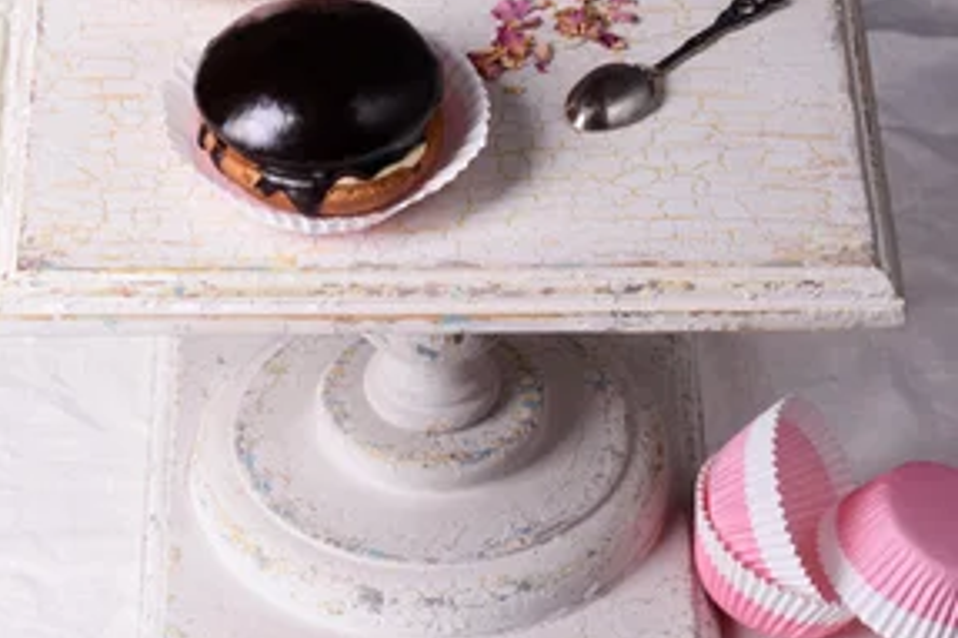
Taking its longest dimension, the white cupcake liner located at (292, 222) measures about 0.1 m.
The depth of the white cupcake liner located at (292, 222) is 1.3 m.
